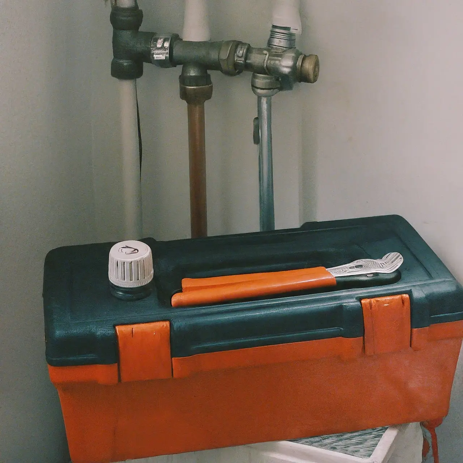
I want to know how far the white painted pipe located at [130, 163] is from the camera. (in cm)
106.4
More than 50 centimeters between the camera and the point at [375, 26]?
yep
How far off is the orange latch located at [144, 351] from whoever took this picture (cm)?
82.3
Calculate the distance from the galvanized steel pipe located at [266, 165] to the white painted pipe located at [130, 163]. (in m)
0.162
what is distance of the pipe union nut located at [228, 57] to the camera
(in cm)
97.2
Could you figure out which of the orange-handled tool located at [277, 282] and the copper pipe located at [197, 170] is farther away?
copper pipe
